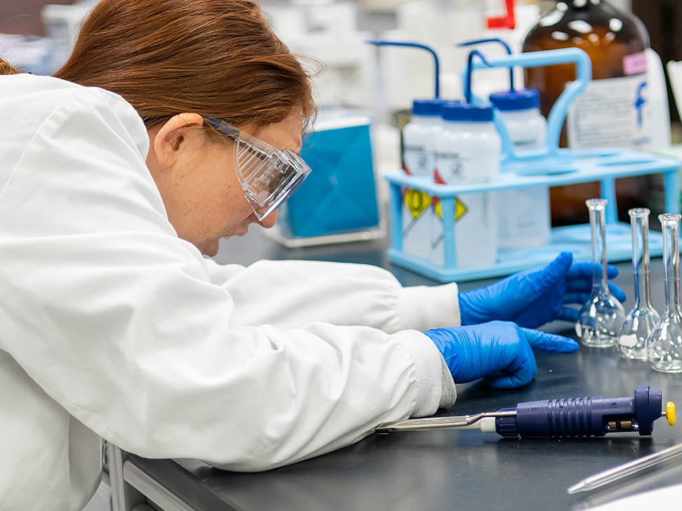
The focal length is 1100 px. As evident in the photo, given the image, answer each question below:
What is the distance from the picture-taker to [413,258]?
5.65 feet

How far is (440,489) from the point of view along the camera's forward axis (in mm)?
878

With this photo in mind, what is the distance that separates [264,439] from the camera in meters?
0.91

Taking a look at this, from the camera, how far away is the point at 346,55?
297 cm

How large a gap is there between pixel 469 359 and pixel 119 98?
424 mm

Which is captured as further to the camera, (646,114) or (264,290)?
(646,114)

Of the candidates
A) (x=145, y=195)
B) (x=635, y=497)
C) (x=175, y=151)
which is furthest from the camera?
(x=175, y=151)

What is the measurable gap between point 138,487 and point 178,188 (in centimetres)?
31

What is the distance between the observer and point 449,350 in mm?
1106

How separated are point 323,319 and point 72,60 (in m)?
0.40

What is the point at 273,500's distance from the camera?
2.91 ft

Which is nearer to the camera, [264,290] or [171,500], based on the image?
[171,500]

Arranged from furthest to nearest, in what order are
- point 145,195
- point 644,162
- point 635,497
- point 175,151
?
point 644,162 > point 175,151 > point 145,195 > point 635,497

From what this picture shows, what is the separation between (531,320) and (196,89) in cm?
54

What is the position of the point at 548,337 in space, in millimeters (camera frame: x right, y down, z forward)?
(236, 93, 1234)

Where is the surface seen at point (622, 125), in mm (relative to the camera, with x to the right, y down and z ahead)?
(475, -220, 1823)

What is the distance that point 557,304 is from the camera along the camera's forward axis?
1386mm

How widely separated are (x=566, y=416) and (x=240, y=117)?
46 centimetres

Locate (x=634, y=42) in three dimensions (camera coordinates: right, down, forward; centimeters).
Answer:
(50, -37, 186)

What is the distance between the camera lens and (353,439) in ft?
3.24

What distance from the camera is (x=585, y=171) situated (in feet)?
5.37

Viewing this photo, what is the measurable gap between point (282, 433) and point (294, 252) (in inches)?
41.6
